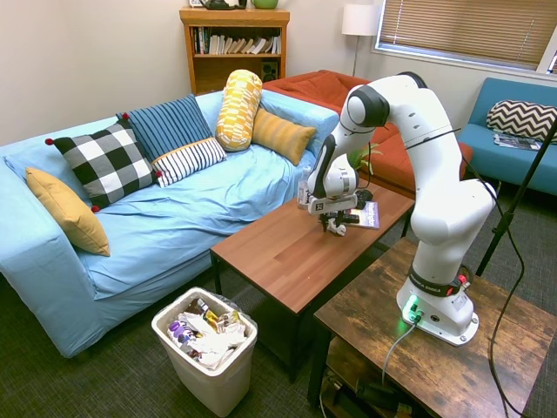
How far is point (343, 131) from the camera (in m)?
1.042
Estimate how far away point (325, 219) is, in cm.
140.3
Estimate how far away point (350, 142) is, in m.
1.038
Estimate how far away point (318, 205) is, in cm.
135.3
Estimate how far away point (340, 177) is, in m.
1.187
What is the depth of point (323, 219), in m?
1.403
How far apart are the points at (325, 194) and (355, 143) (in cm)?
21.3
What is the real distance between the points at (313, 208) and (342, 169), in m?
0.214
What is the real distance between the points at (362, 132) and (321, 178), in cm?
21.1
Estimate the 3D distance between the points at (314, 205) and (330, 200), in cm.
6.4
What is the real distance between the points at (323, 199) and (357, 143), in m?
0.241
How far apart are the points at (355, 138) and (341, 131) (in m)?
0.051
